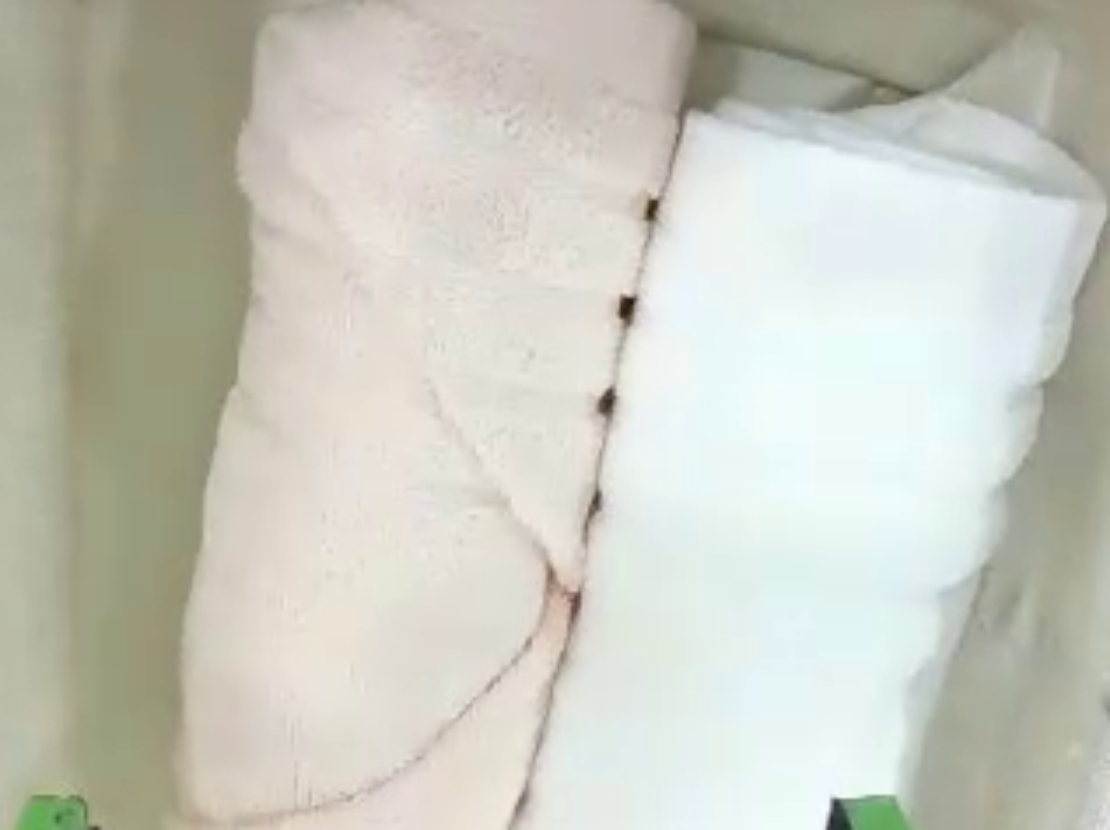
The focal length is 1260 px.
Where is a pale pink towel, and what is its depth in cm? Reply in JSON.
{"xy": [414, 432], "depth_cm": 21.5}
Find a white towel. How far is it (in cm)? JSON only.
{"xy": [814, 537], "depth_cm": 22.0}
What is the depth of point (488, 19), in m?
0.186
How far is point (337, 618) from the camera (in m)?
0.231
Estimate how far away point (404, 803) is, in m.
0.249
